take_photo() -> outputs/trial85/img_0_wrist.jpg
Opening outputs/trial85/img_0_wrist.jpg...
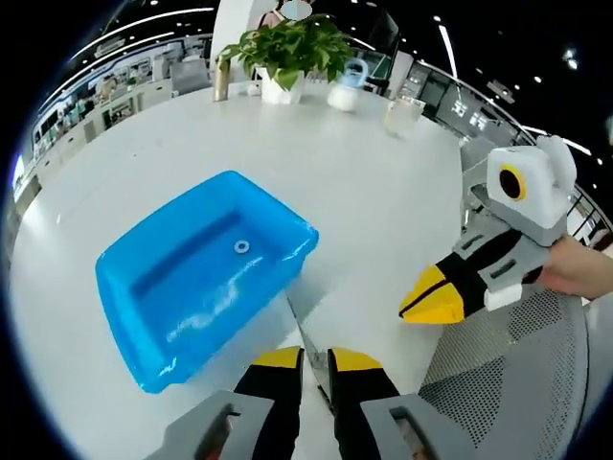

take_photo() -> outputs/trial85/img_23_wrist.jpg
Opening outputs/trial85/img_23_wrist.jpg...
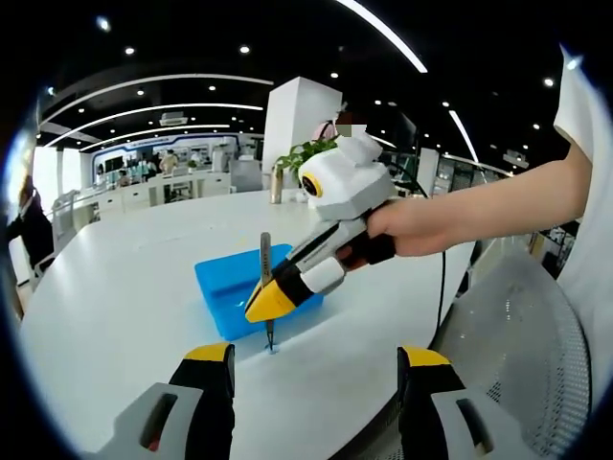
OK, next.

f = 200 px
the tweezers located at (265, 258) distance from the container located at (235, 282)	16.2 centimeters
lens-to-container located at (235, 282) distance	30.3 centimeters
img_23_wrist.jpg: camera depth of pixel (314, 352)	21.5 centimeters
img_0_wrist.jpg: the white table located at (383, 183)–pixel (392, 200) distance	4.5 centimeters
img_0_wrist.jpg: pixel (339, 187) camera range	28.9 centimeters
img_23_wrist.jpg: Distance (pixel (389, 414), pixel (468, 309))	22.8 centimeters
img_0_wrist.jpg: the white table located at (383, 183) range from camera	32.4 centimeters
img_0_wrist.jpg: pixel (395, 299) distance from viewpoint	19.7 centimeters
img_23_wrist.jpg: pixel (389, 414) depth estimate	14.1 centimeters
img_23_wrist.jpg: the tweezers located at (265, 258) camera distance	17.5 centimeters
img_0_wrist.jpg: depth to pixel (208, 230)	19.1 centimeters
